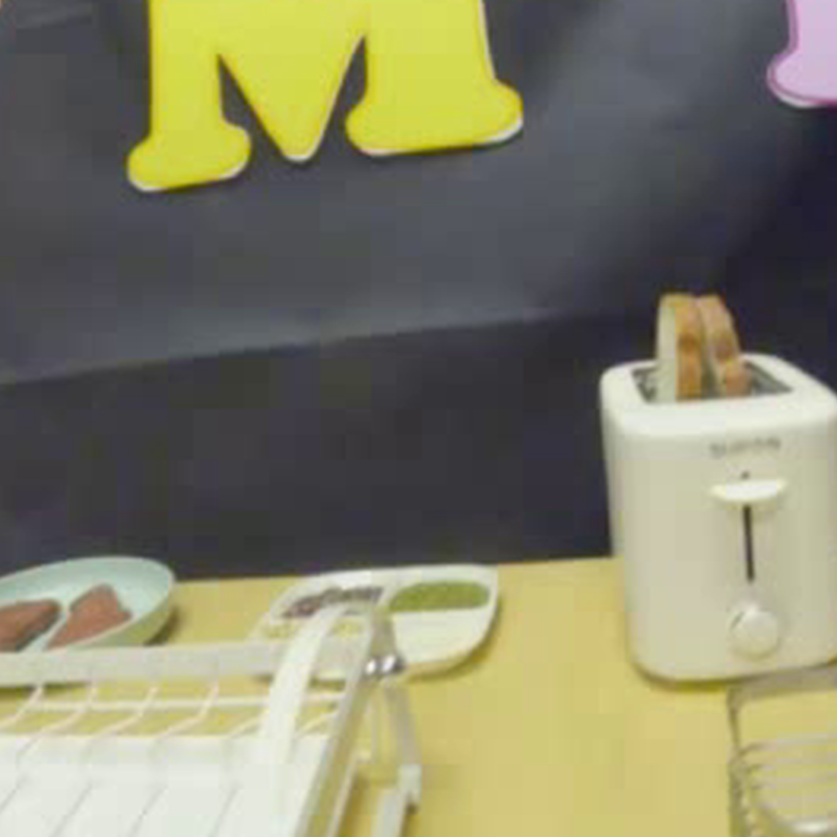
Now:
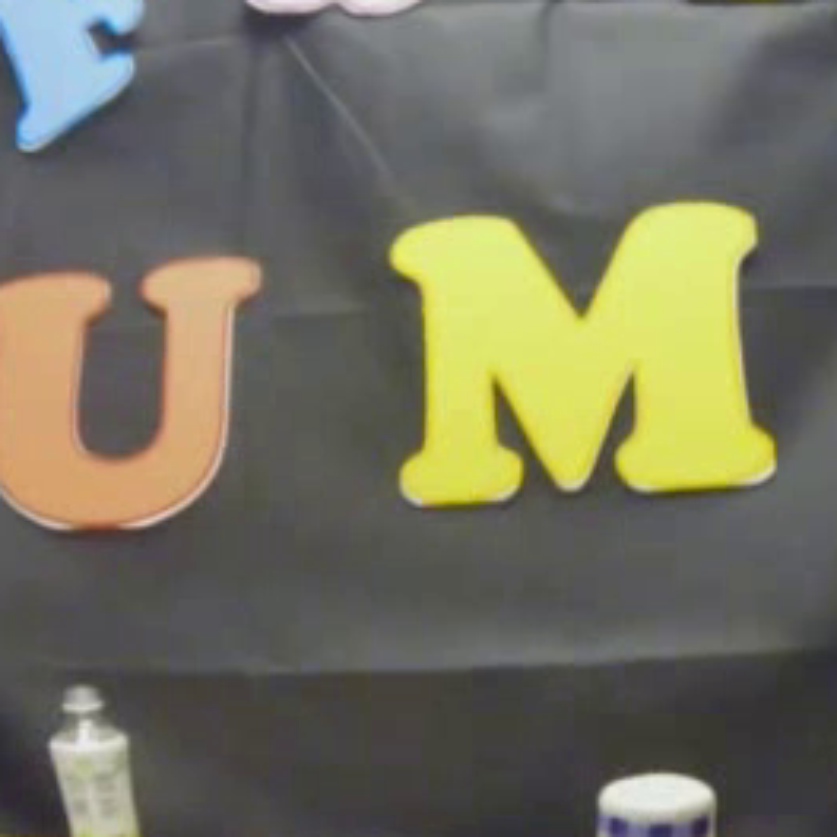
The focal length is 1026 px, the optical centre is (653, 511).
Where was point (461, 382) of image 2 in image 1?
[185, 64]
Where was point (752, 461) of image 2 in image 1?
[496, 117]
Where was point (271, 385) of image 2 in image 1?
[8, 96]
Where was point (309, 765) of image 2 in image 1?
[44, 479]
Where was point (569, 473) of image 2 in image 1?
[297, 143]
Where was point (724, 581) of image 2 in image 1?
[466, 247]
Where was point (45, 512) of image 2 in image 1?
out of view
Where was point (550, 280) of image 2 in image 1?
out of view
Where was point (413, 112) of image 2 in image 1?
out of view
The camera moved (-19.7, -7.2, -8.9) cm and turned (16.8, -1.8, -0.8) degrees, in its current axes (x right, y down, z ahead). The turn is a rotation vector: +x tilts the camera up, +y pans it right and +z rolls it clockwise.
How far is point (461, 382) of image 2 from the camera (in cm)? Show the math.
In image 1: (185, 64)
Lens distortion: too large to triangulate
Depth ≈ 92.5 cm
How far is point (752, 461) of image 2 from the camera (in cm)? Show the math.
In image 1: (496, 117)
Lens distortion: too large to triangulate
Depth ≈ 93.5 cm
